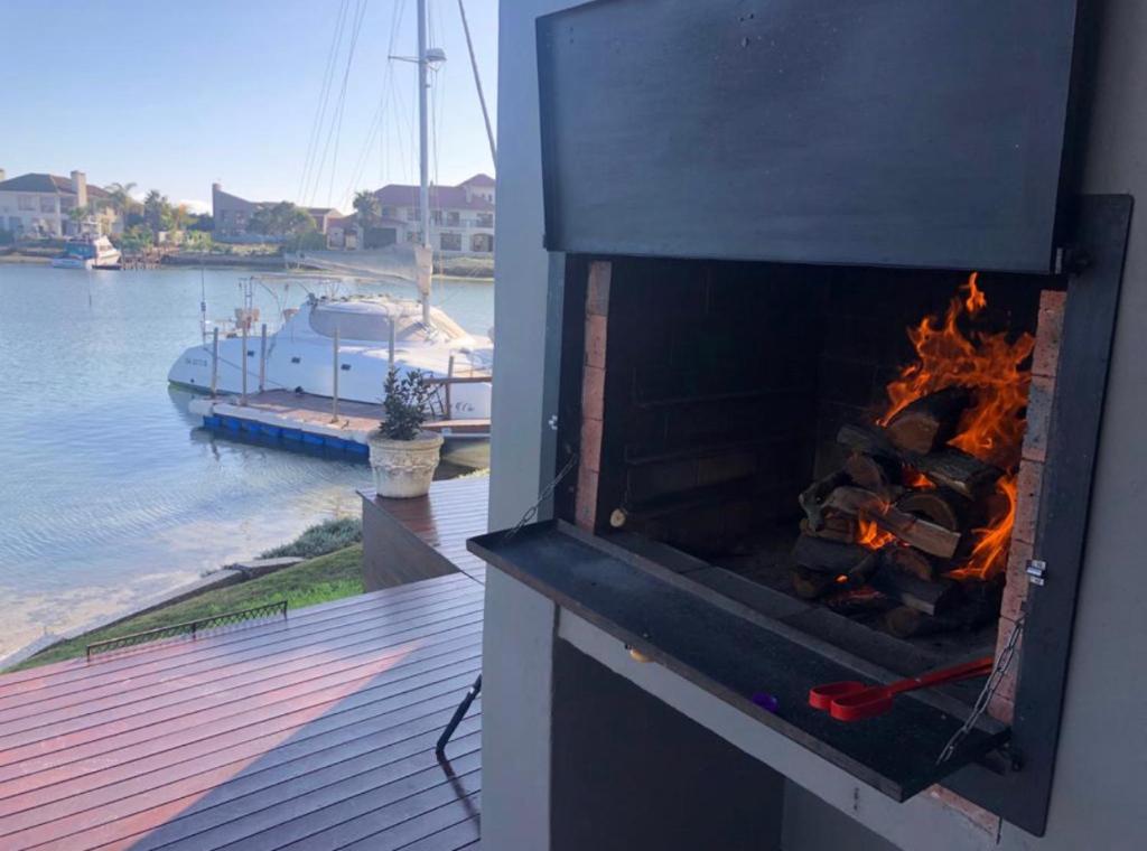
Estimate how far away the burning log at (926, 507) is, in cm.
160.6
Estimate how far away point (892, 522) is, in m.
1.684
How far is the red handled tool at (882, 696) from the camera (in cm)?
107.7
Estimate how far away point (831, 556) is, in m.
1.751
